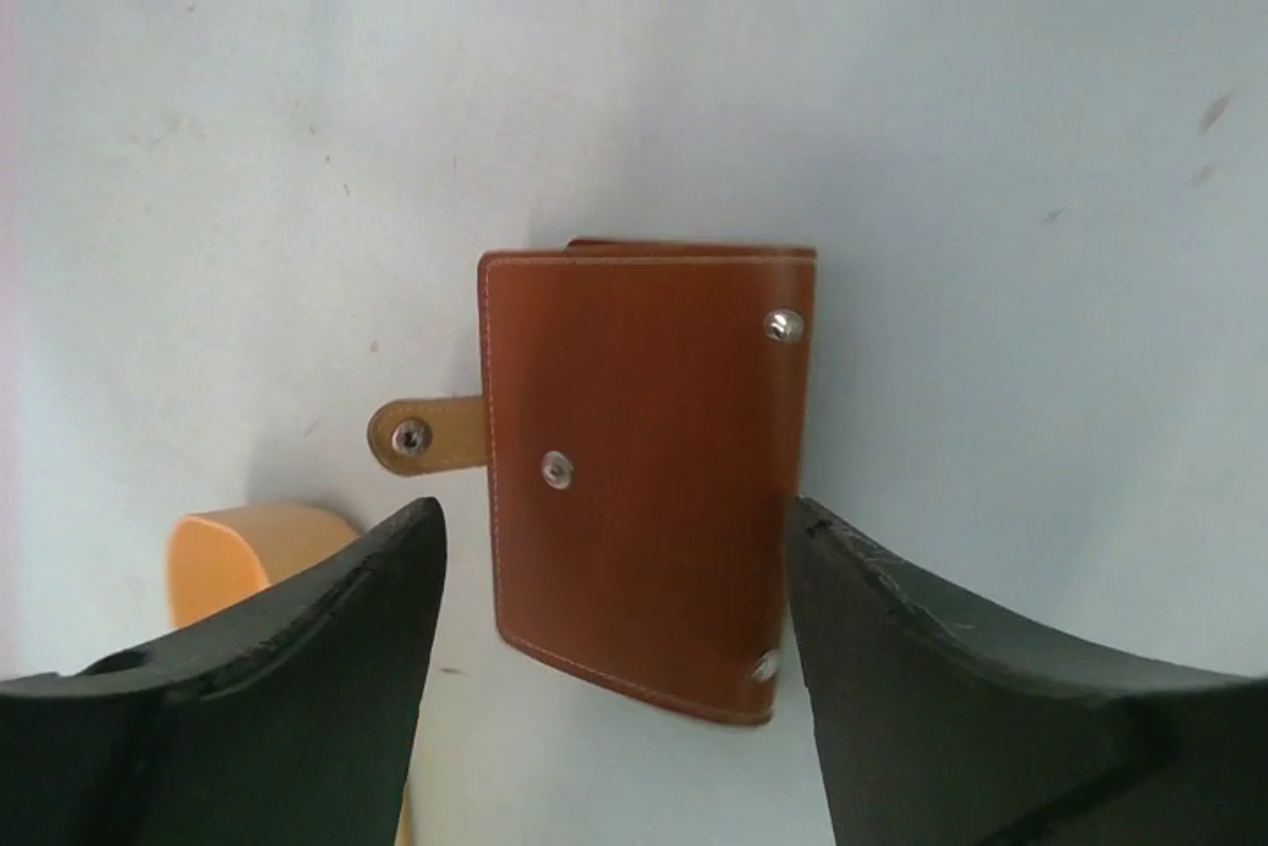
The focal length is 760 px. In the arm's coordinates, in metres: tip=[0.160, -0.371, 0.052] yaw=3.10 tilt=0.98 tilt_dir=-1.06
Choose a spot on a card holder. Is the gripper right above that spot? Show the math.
Card holder: at (647, 476)
Where the gripper would land: (664, 502)
Offset right in the picture ≈ -0.004 m
Offset up in the picture ≈ 0.005 m
Picture right, in the arm's axes = (cos(yaw), sin(yaw)) = (cos(3.10), sin(3.10)) = (-0.999, 0.042)
Picture up, in the arm's axes = (-sin(yaw), cos(yaw)) = (-0.042, -0.999)
Move = offset right × picture right + offset up × picture up = -0.004 × (-0.999, 0.042) + 0.005 × (-0.042, -0.999) = (0.004, -0.005) m
New position = tip + move = (0.160, -0.371) + (0.004, -0.005) = (0.164, -0.376) m
Distance to move = √(0.004² + (-0.005)²) = 0.006 m
Lined up (within 0.02 m)? 0.006 < 0.02, so yes
